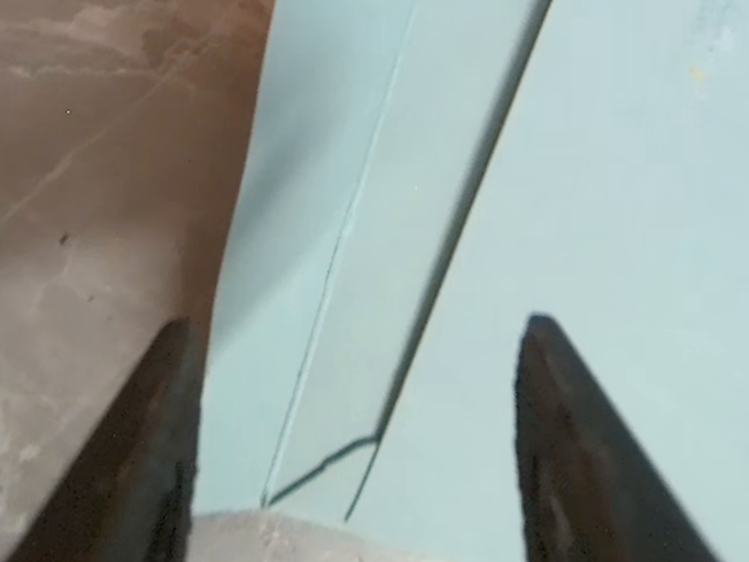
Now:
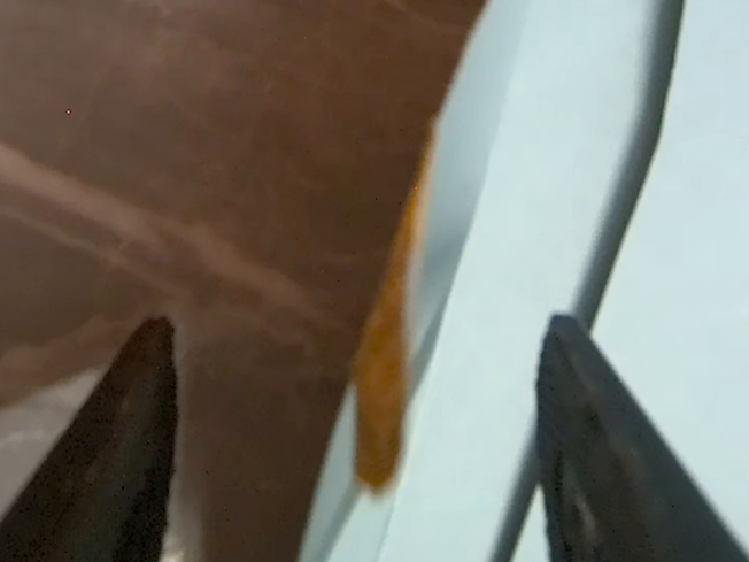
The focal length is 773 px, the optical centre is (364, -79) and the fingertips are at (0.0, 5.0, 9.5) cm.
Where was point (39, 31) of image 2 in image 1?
out of view
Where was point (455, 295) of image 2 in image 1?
[406, 40]
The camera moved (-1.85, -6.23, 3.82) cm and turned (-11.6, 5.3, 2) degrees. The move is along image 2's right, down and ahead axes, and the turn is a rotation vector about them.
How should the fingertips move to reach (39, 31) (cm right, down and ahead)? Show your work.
In image 1: out of view, so can't triangulate
Depth ≈ 9.7 cm
Right of the camera = (x - centre x) × depth / focal length = (39 - 364) × 9.7 / 773 = -4.1 cm
Down from the camera = (y - centre y) × depth / focal length = (31 - (-79)) × 9.7 / 773 = 1.4 cm
From the fingertips = (right, down, depth) - fingertips = (-4.1, 1.4, 9.7) - (0.0, 5.0, 9.5) = (-4.1, -3.6, 0.2) cm
If I closed now, would that point be between the fingertips? no
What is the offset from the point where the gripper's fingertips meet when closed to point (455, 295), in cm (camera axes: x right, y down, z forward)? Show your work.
In image 1: (406, 40)
Lens distortion: small
With the camera's turn undone = (406, 40) rotated by (11.6, -5.3, -2) degrees = (336, -118)
Shift in y = -118 - 295 = -413 px
Pixels from centre = -118 - (-79) = -39 px
Depth = (focal length × move down - pixels from centre × move ahead) / shift = (773 × (-6.23) - (-39) × 3.82) / (-413) = (-4815.79 - (-148.98)) / (-413) = -4666.81 / (-413) = 11.3 cm
Right of the camera ≈ 1.3 cm
Down from the camera ≈ 5.1 cm
From the fingertips = (right, down, depth) - fingertips = (1.3, 5.1, 11.3) - (0.0, 5.0, 9.5) = (1.3, 0.1, 1.8) cm
If I closed now, would that point be between the fingertips? no
